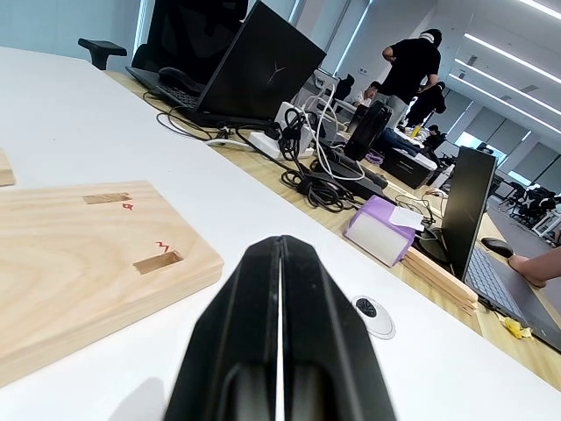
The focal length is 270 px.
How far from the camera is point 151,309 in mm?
199

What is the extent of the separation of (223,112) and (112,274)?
0.541 meters

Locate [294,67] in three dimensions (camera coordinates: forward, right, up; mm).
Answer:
(678, 35, 400)

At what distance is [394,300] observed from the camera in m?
0.362

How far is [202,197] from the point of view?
35.4 centimetres

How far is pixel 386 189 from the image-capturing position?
0.869m

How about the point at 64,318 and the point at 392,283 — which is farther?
the point at 392,283

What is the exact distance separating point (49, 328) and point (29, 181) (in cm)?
18.6

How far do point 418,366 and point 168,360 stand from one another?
0.822 feet

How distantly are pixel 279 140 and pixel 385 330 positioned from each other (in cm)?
48.6

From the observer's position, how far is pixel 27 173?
0.853 ft

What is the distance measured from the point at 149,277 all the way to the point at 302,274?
162 mm

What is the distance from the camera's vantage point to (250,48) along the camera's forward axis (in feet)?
1.711

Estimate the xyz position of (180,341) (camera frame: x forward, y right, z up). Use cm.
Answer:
(19.6, -7.4, -8.6)

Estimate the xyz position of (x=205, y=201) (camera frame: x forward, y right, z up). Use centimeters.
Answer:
(35.2, -9.9, 3.2)

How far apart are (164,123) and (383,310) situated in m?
0.477

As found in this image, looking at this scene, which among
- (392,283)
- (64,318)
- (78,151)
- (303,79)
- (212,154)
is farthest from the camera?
(303,79)

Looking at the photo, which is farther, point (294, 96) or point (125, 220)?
point (294, 96)

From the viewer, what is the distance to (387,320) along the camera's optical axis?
32.0cm

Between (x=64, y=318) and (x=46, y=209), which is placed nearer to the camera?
(x=64, y=318)

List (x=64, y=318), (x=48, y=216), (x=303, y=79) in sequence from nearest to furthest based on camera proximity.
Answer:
(x=64, y=318) < (x=48, y=216) < (x=303, y=79)

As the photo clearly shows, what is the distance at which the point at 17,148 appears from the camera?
10.97 inches

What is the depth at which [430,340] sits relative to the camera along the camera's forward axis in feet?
1.067
